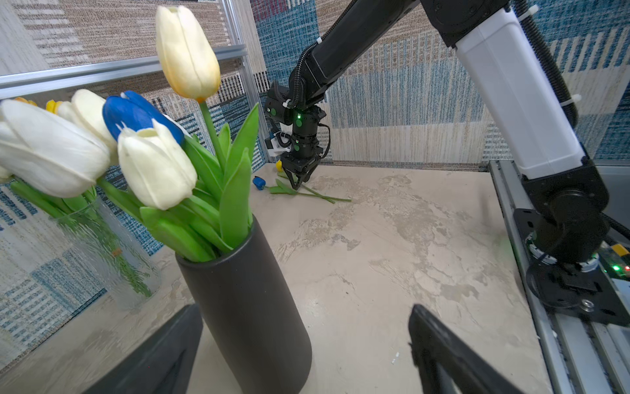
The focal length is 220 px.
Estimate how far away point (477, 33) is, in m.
0.254
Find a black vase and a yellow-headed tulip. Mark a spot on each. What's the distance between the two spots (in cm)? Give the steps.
Black vase: at (237, 285), depth ≈ 17.6 cm
Yellow-headed tulip: at (187, 56), depth ≈ 12.2 cm
Difference in the image plane ≈ 14.1 cm
Depth difference = 17.6 - 12.2 = 5.4 cm
Straight-line distance = √(difference in the image plane² + depth difference²) = √(14.1² + 5.4²) = 15.1 cm
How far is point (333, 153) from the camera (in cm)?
80.2
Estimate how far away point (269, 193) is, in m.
0.685
